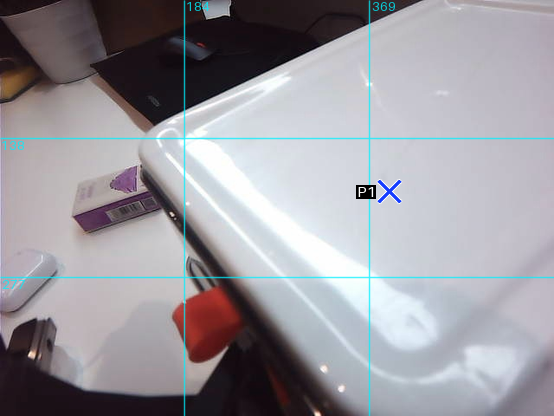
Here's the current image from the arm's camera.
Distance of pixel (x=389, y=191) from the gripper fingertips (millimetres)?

53

